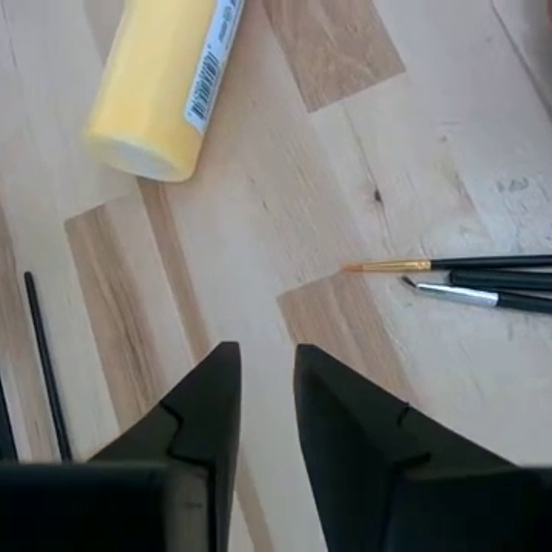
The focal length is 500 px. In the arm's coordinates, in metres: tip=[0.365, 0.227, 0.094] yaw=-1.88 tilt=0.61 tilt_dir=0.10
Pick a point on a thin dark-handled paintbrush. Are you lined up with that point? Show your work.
Thin dark-handled paintbrush: at (522, 261)
Spot straight below the gripper: (315, 370)
Offset right in the picture ≈ 0.082 m
Offset up in the picture ≈ 0.041 m
Picture right, in the arm's axes = (cos(yaw), sin(yaw)) = (cos(-1.88), sin(-1.88)) = (-0.304, -0.953)
Picture up, in the arm's axes = (-sin(yaw), cos(yaw)) = (0.953, -0.304)
Move = offset right * picture right + offset up * picture up = 0.082 * (-0.304, -0.953) + 0.041 * (0.953, -0.304) = (0.014, -0.091) m
Goal = tip + move = (0.365, 0.227) + (0.014, -0.091) = (0.379, 0.136) m
Length of the move = sqrt(0.014^2 + (-0.091)^2) = 0.092 m
Lined up (within 0.02 m)? 0.092 >= 0.02, so no
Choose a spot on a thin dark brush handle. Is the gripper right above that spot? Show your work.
Thin dark brush handle: at (494, 281)
Spot straight below the gripper: (315, 370)
Offset right in the picture ≈ 0.072 m
Offset up in the picture ≈ 0.034 m
Picture right, in the arm's axes = (cos(yaw), sin(yaw)) = (cos(-1.88), sin(-1.88)) = (-0.304, -0.953)
Picture up, in the arm's axes = (-sin(yaw), cos(yaw)) = (0.953, -0.304)
Move = offset right * picture right + offset up * picture up = 0.072 * (-0.304, -0.953) + 0.034 * (0.953, -0.304) = (0.011, -0.079) m
Goal = tip + move = (0.365, 0.227) + (0.011, -0.079) = (0.376, 0.148) m
Length of the move = sqrt(0.011^2 + (-0.079)^2) = 0.080 m
Lined up (within 0.02 m)? 0.080 >= 0.02, so no
